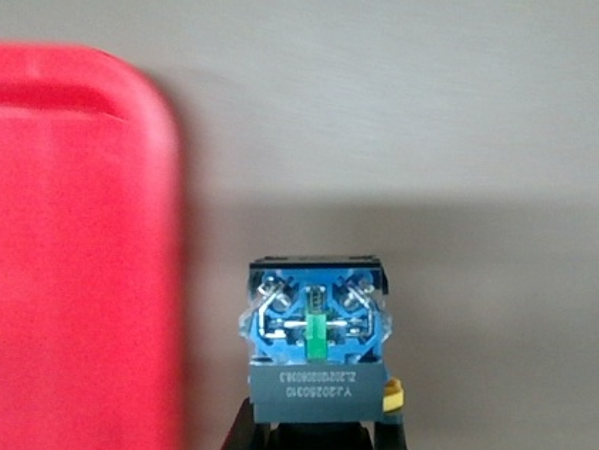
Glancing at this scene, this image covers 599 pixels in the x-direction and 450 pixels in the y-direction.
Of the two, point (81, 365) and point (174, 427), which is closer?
point (174, 427)

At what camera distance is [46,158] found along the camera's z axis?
25.4 cm

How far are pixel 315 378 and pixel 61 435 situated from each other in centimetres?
19.3

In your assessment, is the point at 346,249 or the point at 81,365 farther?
the point at 81,365

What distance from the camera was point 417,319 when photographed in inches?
9.49

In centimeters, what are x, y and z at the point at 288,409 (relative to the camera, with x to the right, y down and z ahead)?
(-0.2, 4.3, 13.1)

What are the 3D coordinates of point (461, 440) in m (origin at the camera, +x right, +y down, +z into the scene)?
(0.074, 0.098, 0.245)

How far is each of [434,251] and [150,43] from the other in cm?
15.1

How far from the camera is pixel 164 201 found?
0.723 ft

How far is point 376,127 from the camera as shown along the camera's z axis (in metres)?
0.23

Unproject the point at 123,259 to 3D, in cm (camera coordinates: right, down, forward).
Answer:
(-7.8, 1.6, 25.5)

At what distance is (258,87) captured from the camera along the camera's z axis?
237 mm

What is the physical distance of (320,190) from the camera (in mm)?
239

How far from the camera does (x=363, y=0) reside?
0.746 feet

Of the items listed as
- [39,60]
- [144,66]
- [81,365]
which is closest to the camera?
[39,60]

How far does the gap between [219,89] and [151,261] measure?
0.255ft

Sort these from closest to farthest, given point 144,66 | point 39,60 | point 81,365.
point 39,60, point 144,66, point 81,365

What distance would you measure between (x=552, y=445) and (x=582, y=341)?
1.97 inches

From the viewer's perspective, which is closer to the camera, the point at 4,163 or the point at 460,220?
the point at 460,220

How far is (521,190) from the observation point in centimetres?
22.8

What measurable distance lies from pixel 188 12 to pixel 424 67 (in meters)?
0.10

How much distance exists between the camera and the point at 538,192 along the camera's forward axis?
227 millimetres

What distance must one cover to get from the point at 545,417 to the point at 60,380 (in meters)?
0.22
